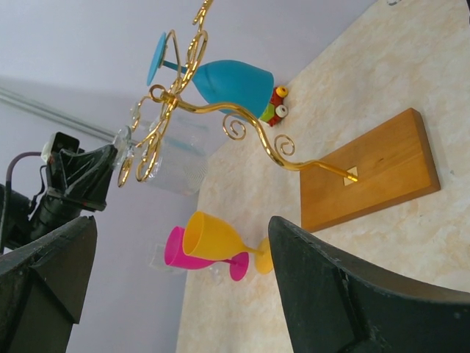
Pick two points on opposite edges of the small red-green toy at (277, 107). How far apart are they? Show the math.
Actual size: about 10.2 cm
Endpoints: (269, 125), (286, 88)
Apparent size = sqrt((286 - 269)^2 + (125 - 88)^2) = 41 px
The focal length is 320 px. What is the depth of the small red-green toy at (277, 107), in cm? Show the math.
Distance = focal length * actual size / apparent size = 320 * 10.2 / 41 = 79.6 cm
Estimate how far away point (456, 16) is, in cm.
43.2
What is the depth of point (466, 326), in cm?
4.7
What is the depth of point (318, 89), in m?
0.664
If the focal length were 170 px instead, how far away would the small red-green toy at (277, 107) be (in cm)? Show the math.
Distance = focal length * actual size / apparent size = 170 * 10.2 / 41 = 42.3 cm
